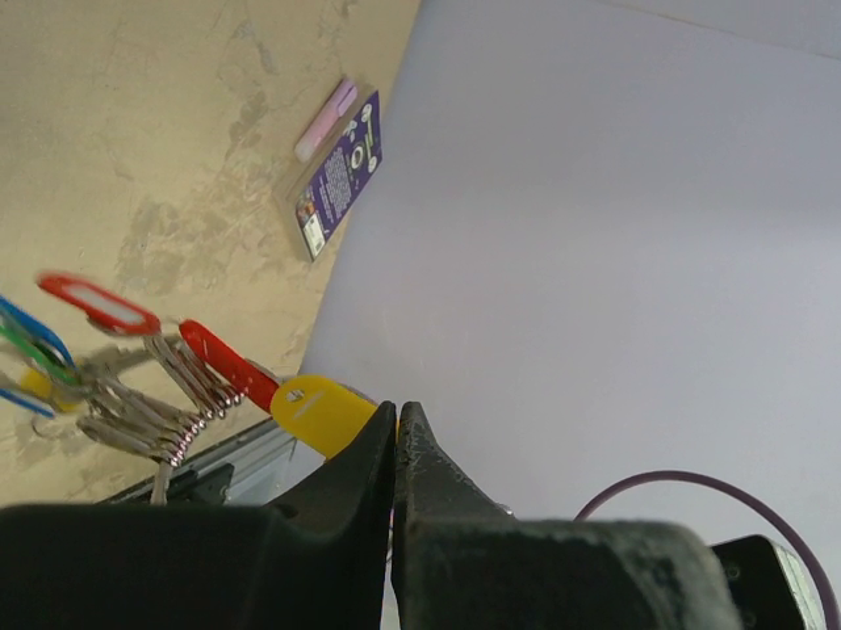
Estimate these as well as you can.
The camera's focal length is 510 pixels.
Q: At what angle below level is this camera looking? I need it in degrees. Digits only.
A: 12
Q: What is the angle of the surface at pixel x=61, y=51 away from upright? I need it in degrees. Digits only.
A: 90
